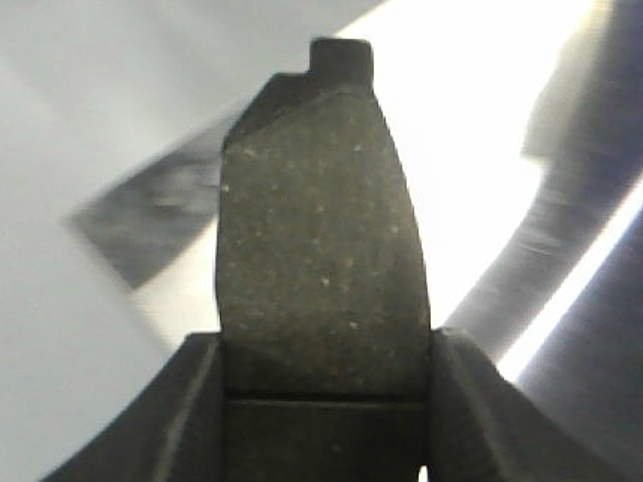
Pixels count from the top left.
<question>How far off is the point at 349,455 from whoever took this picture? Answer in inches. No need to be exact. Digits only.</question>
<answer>5</answer>
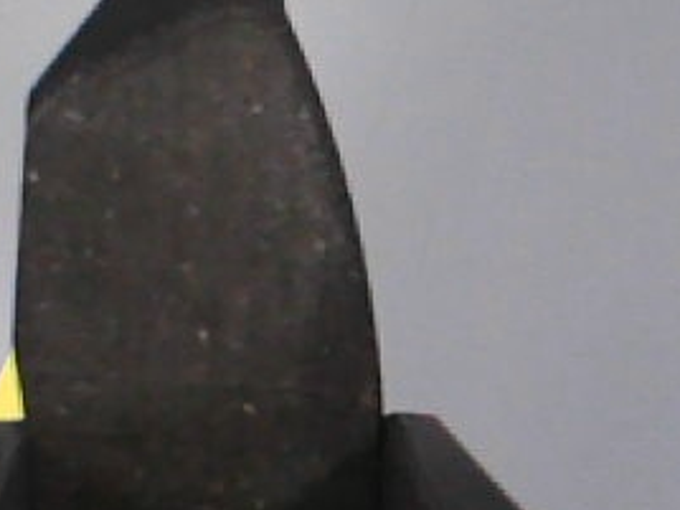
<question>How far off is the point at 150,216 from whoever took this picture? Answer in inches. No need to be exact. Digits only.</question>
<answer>5</answer>
